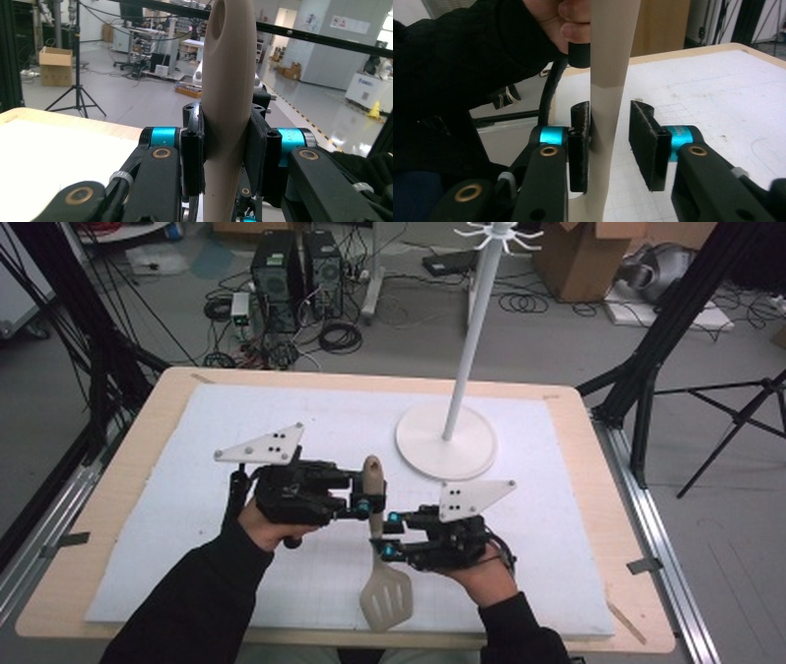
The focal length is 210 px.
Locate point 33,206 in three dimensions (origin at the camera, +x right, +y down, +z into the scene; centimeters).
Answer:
(-22.6, 13.3, 29.9)

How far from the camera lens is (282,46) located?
5.14m

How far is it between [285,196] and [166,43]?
373.0cm

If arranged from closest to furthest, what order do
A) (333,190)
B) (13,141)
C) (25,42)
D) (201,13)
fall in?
1. (333,190)
2. (13,141)
3. (201,13)
4. (25,42)

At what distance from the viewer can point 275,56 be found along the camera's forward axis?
17.054 feet

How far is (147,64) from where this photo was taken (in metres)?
3.57

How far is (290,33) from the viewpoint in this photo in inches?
38.08

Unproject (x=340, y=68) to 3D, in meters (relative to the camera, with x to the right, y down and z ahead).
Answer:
(3.180, -0.949, 4.617)

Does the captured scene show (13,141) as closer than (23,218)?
No

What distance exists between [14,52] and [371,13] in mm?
5909

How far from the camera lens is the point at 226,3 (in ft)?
0.25

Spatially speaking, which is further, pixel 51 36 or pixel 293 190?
pixel 51 36

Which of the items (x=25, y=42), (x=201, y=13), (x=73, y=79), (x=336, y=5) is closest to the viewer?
(x=201, y=13)

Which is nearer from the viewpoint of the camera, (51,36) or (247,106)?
(247,106)

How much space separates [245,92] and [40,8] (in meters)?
3.70

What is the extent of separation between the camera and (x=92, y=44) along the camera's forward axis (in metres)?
4.83

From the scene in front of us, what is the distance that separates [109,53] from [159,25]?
131.2 cm

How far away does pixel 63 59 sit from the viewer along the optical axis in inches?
87.76

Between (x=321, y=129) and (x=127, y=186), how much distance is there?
313.6cm

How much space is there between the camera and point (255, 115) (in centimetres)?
9.0

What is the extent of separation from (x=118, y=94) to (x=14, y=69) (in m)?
1.45

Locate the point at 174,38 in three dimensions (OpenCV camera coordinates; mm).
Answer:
(-360, -1214, 3579)

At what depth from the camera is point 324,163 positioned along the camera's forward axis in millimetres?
66
